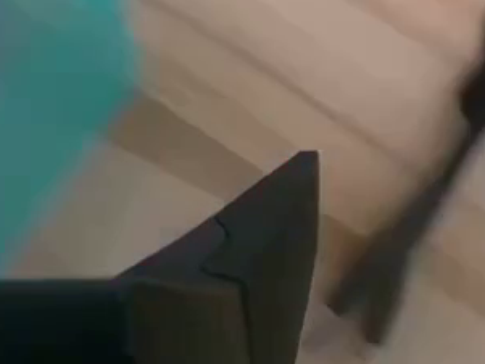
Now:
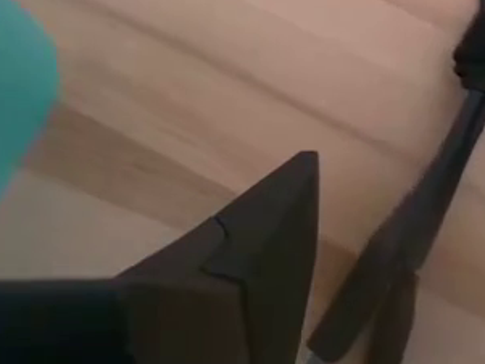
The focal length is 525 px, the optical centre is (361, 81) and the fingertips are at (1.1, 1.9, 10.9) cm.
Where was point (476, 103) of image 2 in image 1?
[468, 130]
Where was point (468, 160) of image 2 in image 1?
[457, 174]
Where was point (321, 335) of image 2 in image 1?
[336, 296]
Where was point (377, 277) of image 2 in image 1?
[382, 255]
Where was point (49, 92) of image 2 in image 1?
[126, 76]
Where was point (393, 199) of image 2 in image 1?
[392, 196]
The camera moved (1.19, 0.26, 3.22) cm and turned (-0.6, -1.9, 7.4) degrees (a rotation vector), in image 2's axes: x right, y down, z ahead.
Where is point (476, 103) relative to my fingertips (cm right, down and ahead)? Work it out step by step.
Match in image 1: (468, 130)
Lens distortion: small
Without the rotation = (468, 130) rotated by (0.6, 1.9, -7.4) degrees = (491, 109)
Parallax in x = 491 - 476 = 15 px
Pixels from centre = 491 - 361 = 130 px
Depth = (focal length * move right - pixels from centre * move ahead) / parallax = (525 * 1.19 - 130 * 3.22) / 15 = (624.75 - 418.6) / 15 = 206.15 / 15 = 13.7 cm
Right of the camera = (x - centre x) * depth / focal length = (476 - 361) * 13.7 / 525 = 3.0 cm
Down from the camera = (y - centre y) * depth / focal length = (103 - 81) * 13.7 / 525 = 0.6 cm
Offset = (right, down, depth) - fingertips = (3.0, 0.6, 13.7) - (1.1, 1.9, 10.9) = (1.9, -1.3, 2.8) cm
Between the fingers? no
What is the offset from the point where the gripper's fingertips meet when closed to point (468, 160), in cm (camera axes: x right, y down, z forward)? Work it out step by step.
Match in image 1: (457, 174)
Lens distortion: small
Without the rotation = (457, 174) rotated by (0.6, 1.9, -7.4) degrees = (486, 155)
Parallax in x = 486 - 468 = 18 px
Pixels from centre = 486 - 361 = 125 px
Depth = (focal length * move right - pixels from centre * move ahead) / parallax = (525 * 1.19 - 125 * 3.22) / 18 = (624.75 - 402.5) / 18 = 222.25 / 18 = 12.3 cm
Right of the camera = (x - centre x) * depth / focal length = (468 - 361) * 12.3 / 525 = 2.5 cm
Down from the camera = (y - centre y) * depth / focal length = (160 - 81) * 12.3 / 525 = 1.9 cm
Offset = (right, down, depth) - fingertips = (2.5, 1.9, 12.3) - (1.1, 1.9, 10.9) = (1.4, 0.0, 1.4) cm
Between the fingers? maybe
